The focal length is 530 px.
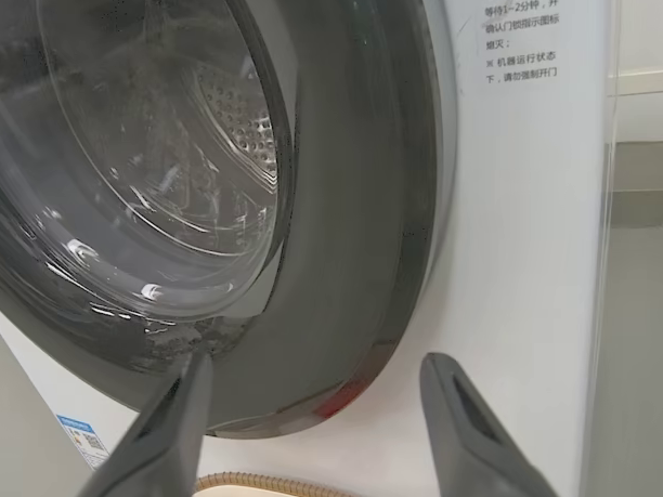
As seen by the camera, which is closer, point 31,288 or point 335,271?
point 335,271

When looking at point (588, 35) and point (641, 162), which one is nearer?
point (588, 35)

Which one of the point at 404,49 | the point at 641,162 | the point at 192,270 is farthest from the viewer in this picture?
the point at 641,162

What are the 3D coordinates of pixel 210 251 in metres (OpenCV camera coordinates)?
(-0.101, 0.003, 0.438)

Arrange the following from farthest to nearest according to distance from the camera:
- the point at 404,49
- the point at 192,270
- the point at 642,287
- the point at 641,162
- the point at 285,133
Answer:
1. the point at 641,162
2. the point at 642,287
3. the point at 192,270
4. the point at 285,133
5. the point at 404,49

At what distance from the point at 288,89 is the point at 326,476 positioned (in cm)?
33.6

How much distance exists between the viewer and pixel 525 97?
252mm

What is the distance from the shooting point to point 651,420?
628 millimetres

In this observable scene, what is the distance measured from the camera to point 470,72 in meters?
0.257

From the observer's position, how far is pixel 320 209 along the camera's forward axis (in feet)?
0.939

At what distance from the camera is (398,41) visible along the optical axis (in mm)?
226

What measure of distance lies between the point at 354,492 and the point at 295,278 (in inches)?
9.36

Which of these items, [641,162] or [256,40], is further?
[641,162]

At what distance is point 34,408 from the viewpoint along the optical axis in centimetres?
89.6

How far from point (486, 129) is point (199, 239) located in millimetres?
258

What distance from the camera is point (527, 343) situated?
30.8 centimetres

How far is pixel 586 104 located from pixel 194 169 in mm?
273

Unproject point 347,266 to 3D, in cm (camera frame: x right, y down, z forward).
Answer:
(0.8, 1.0, 29.2)

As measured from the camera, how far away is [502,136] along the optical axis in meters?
0.264

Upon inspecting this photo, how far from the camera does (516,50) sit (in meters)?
0.245

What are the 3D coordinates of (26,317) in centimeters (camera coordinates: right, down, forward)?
(-28.7, 6.4, 47.8)

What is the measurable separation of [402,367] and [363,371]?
44 mm

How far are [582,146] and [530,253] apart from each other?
58 mm
